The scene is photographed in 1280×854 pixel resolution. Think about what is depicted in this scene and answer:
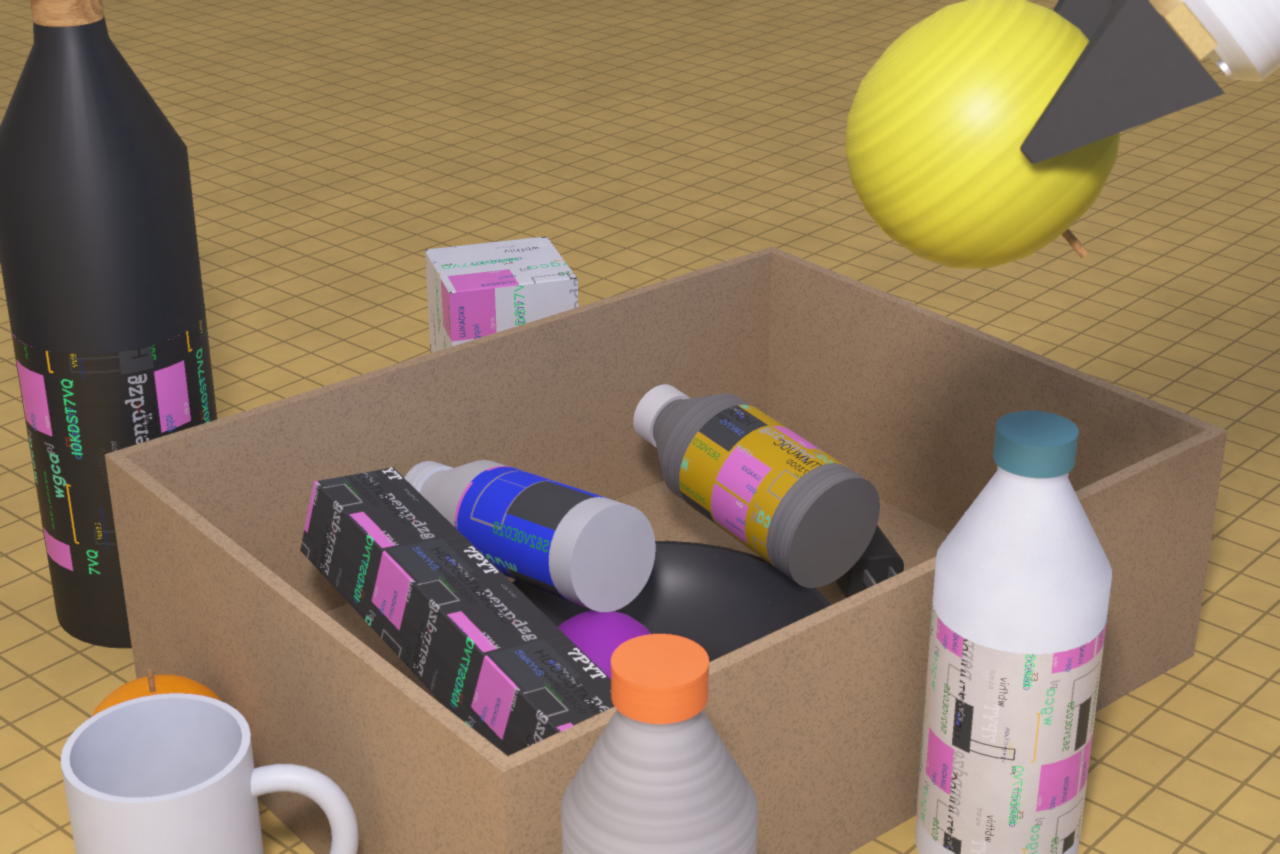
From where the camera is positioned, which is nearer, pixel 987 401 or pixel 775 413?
pixel 987 401

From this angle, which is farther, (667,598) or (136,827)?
(667,598)

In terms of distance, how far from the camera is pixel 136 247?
0.842 metres

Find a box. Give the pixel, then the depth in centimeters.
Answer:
[449, 611], 77.7 centimeters

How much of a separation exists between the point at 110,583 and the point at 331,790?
0.823 ft

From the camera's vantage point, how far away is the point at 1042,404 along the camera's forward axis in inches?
36.92

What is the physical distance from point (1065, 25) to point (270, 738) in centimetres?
45.4

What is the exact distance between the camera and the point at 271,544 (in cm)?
91.2

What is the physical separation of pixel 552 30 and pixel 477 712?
1.301 m

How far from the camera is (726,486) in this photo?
891 mm

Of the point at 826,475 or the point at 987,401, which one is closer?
the point at 826,475

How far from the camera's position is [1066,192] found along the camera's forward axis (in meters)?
0.490

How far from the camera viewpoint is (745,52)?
74.12 inches

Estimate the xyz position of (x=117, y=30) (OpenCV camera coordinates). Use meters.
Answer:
(-0.534, -0.406, 1.963)

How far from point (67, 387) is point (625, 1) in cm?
130.5

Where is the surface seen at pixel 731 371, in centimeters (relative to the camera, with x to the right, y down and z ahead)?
(5.1, -3.1, 107.6)

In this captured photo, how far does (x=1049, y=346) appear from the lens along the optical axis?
124.3cm

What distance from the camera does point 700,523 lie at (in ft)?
3.370
